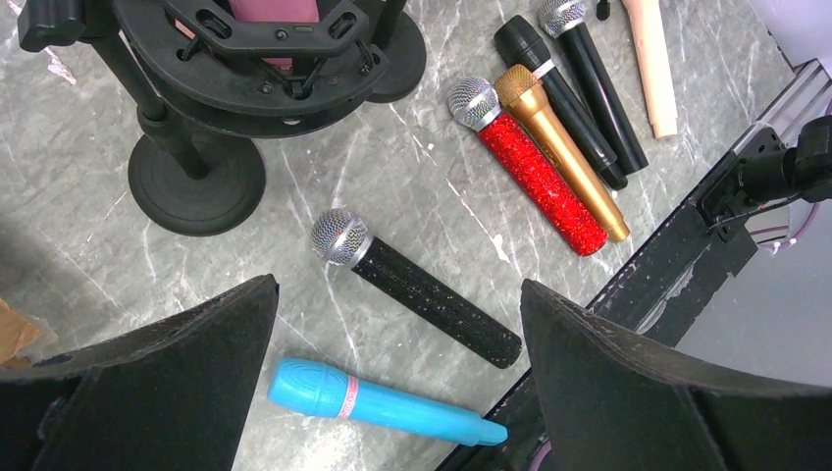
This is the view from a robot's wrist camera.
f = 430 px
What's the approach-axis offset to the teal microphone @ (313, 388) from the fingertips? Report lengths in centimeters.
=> 4.4 centimeters
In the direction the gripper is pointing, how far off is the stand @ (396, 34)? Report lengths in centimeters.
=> 36.6 centimeters
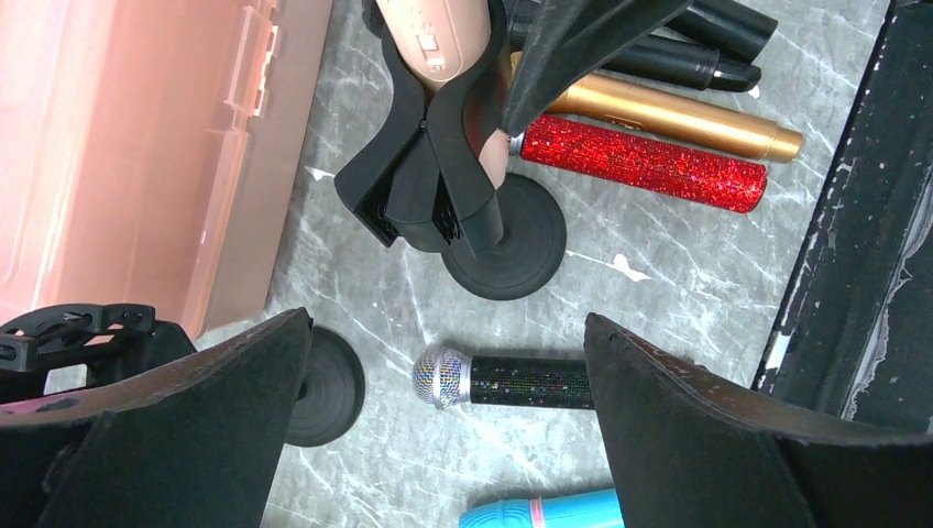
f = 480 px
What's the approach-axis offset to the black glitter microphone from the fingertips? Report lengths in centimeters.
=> 8.8 centimeters
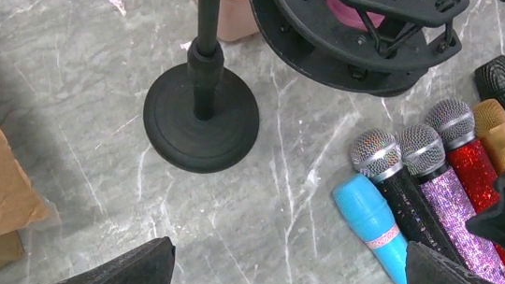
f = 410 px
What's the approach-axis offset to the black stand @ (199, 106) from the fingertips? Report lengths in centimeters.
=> 20.5 centimeters
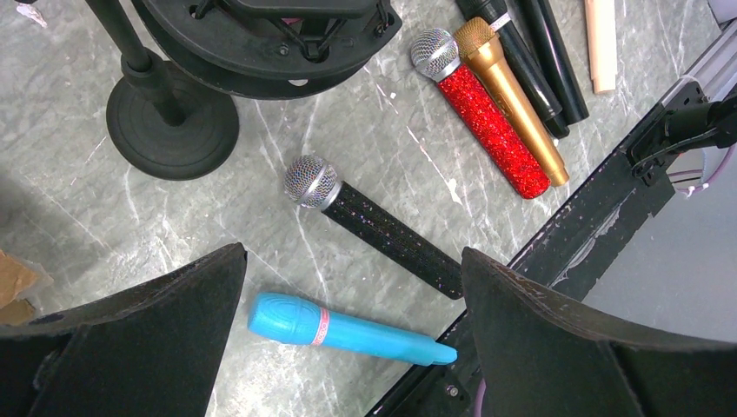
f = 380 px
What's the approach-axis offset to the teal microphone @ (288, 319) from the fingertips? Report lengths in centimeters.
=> 5.8 centimeters
